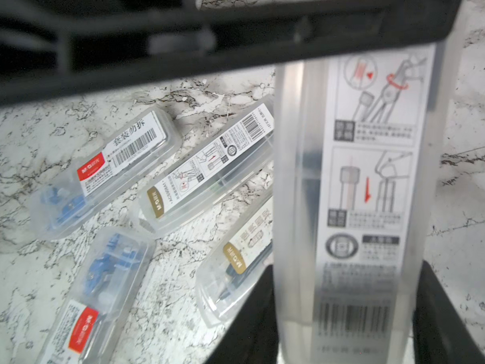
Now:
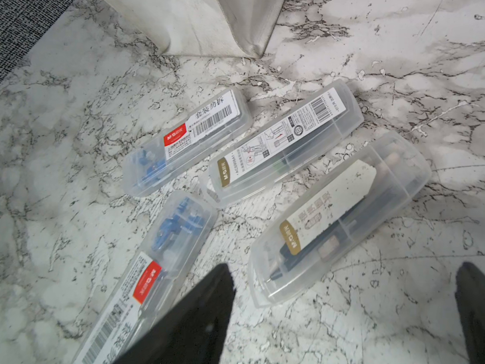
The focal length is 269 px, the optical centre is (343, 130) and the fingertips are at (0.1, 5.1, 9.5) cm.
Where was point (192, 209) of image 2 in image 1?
[124, 244]
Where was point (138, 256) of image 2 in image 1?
[68, 305]
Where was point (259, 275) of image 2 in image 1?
[208, 297]
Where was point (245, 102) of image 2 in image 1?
[170, 121]
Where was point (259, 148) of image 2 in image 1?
[193, 172]
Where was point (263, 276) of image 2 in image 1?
[212, 298]
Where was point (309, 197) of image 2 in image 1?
[249, 217]
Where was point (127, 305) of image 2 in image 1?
[63, 358]
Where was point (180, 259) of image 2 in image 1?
[119, 298]
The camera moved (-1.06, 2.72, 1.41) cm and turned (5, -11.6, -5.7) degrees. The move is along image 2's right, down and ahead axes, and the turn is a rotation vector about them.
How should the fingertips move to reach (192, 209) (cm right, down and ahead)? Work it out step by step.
In image 1: (124, 244)
Lens distortion: small
With the camera's turn undone = (124, 244) rotated by (-5, 11.6, 5.7) degrees = (187, 237)
Disparity in y = 237 - 209 = 28 px
Pixels from centre = 237 - 130 = 107 px
Depth = (focal length * move down - pixels from centre * move ahead) / disparity = (269 * 2.72 - 107 * 1.41) / 28 = (731.68 - 150.87) / 28 = 580.81 / 28 = 20.7 cm
Right of the camera ≈ -11.6 cm
Down from the camera ≈ 5.7 cm
Offset = (right, down, depth) - fingertips = (-11.6, 5.7, 20.7) - (0.1, 5.1, 9.5) = (-11.7, 0.6, 11.2) cm
Between the fingers? no
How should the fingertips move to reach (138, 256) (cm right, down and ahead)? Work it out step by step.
In image 1: (68, 305)
Lens distortion: small, but non-square pixels can throw off triangulation
Depth ≈ 20.4 cm
Right of the camera ≈ -15.5 cm
Down from the camera ≈ 9.0 cm
Offset = (right, down, depth) - fingertips = (-15.5, 9.0, 20.4) - (0.1, 5.1, 9.5) = (-15.6, 3.9, 10.9) cm
Between the fingers? no
